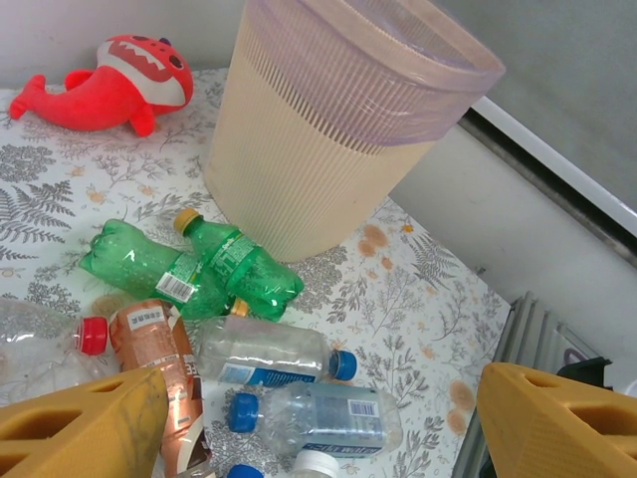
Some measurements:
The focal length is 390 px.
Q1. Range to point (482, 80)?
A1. That's 36.9 centimetres.

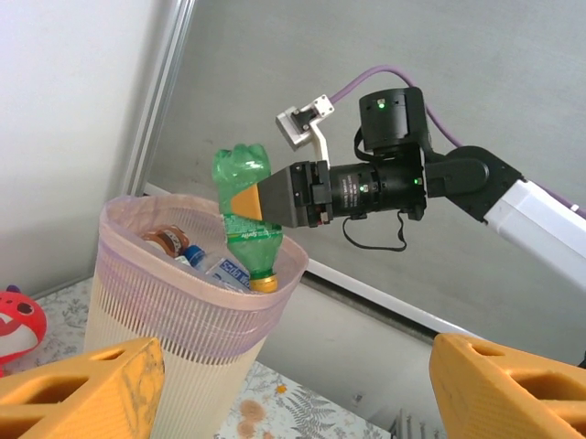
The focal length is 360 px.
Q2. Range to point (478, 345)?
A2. That's 8.2 centimetres.

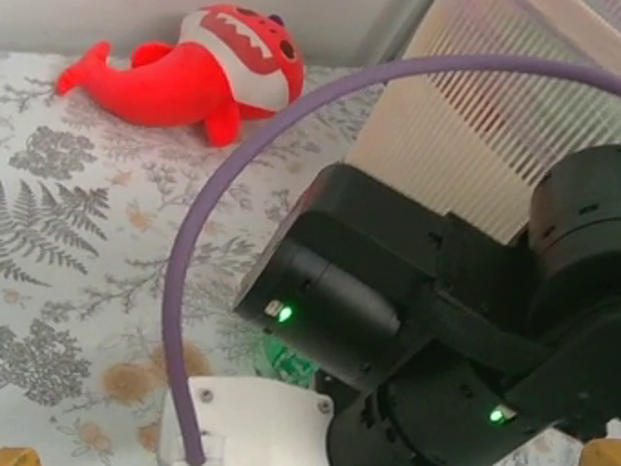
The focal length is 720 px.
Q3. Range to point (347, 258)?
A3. That's 24.8 centimetres.

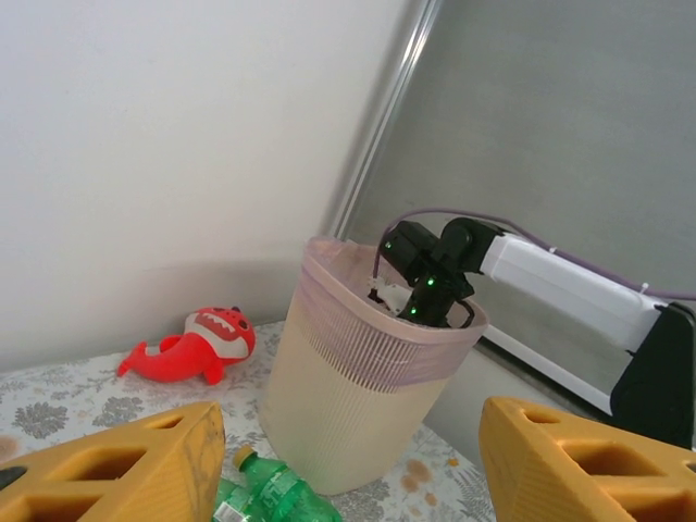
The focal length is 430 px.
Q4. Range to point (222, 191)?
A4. That's 78.5 centimetres.

